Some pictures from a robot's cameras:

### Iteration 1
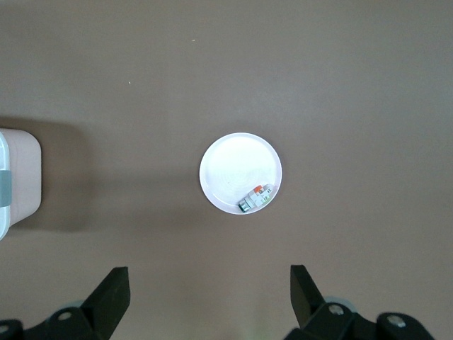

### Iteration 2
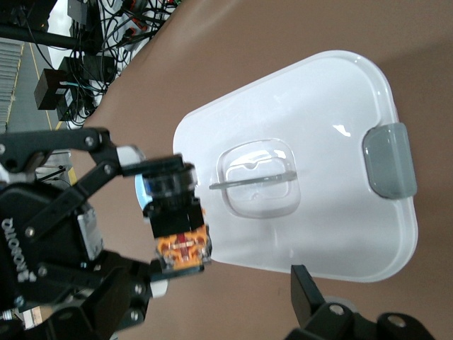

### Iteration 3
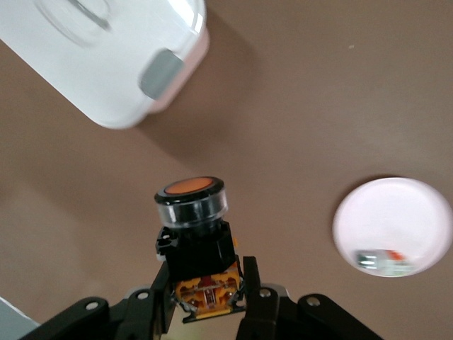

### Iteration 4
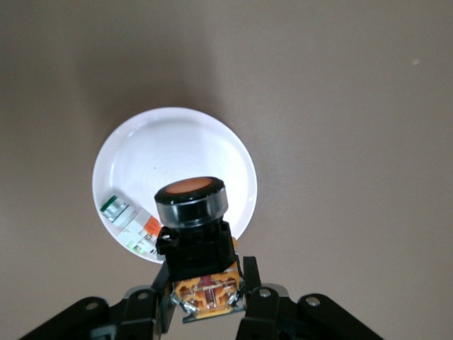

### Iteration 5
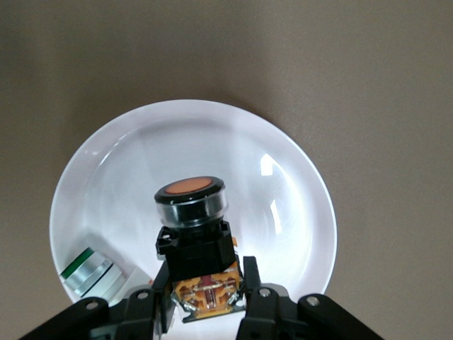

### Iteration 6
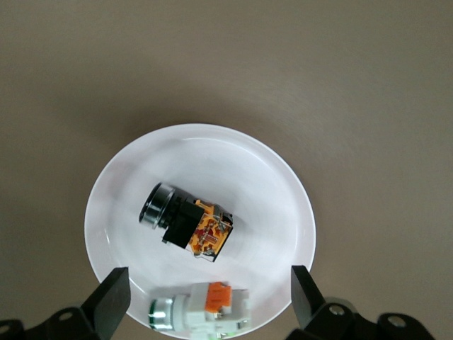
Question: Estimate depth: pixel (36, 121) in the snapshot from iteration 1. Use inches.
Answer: Approx. 24.0 in

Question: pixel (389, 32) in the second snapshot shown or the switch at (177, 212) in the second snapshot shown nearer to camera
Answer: The switch at (177, 212) in the second snapshot shown

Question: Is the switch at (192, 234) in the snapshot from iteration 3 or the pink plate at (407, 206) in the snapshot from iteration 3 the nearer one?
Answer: The switch

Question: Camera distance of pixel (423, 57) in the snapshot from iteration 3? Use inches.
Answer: Approx. 17.2 in

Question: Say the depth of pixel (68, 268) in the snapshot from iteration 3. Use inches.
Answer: Approx. 25.3 in

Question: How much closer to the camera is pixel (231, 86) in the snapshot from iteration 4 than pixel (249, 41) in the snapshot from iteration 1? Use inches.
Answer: 11.3 in

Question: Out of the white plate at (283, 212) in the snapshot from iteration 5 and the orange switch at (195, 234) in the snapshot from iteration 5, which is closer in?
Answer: The orange switch

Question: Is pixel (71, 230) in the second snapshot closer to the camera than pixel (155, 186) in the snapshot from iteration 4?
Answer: Yep

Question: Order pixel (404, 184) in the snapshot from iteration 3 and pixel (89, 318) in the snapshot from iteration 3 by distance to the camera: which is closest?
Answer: Pixel (89, 318) in the snapshot from iteration 3

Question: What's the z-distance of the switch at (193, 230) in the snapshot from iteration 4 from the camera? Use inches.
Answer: Approx. 5.1 in

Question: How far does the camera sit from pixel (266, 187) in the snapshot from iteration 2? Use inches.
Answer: Approx. 13.6 in

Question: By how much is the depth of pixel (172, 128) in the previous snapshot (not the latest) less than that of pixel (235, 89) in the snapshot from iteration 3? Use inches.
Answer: 12.9 in

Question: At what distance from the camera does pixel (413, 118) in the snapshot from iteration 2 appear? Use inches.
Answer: Approx. 13.8 in

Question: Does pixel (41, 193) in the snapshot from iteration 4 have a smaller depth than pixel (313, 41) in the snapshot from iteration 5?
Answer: Nope

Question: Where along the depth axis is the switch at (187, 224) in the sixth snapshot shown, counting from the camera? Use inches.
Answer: Approx. 7.8 in

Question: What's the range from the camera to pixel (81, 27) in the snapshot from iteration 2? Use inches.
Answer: Approx. 38.1 in

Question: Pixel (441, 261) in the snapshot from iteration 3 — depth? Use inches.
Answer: Approx. 19.2 in

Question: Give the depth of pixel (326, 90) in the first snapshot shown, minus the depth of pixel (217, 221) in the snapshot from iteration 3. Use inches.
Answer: 18.7 in

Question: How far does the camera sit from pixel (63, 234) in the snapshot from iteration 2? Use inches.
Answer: Approx. 7.3 in

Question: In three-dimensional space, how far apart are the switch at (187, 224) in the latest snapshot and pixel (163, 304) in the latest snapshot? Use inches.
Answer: Approx. 3.1 in

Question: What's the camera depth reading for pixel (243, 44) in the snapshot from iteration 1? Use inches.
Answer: Approx. 23.3 in

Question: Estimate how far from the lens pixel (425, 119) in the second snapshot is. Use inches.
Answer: Approx. 13.5 in

